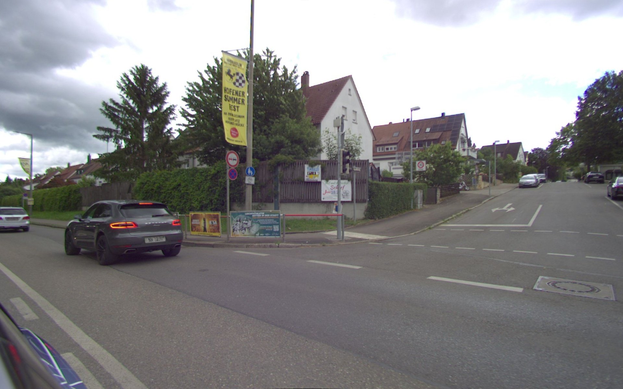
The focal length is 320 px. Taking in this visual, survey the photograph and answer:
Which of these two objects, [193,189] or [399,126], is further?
[399,126]

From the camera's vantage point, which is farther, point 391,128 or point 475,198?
point 391,128

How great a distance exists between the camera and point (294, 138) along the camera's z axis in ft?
66.1

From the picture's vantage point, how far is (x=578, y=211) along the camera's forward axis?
1472cm

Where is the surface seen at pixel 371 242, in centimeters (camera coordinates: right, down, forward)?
(215, 159, 1084)

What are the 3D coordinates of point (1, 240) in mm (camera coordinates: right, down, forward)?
(-13432, 2026, 14240)

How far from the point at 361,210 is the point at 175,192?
12436mm

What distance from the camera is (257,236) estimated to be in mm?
11143

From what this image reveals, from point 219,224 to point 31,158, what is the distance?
4739 cm

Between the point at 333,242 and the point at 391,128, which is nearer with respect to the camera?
the point at 333,242

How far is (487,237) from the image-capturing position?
10.2m

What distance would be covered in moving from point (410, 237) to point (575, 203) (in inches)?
518

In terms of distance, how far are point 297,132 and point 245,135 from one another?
622 cm

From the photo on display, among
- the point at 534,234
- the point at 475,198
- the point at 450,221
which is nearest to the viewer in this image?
the point at 534,234

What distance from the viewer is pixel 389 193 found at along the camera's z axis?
16.7m

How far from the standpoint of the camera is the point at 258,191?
16.8m

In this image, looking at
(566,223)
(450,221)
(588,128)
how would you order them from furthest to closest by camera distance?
(588,128), (450,221), (566,223)

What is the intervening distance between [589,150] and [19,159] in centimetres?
9120

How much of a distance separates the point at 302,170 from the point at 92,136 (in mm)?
26204

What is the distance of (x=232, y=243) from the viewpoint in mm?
10829

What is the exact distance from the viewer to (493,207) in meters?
19.7

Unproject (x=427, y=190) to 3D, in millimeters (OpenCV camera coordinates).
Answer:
(7900, -219, 21224)

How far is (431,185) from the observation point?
24.7m
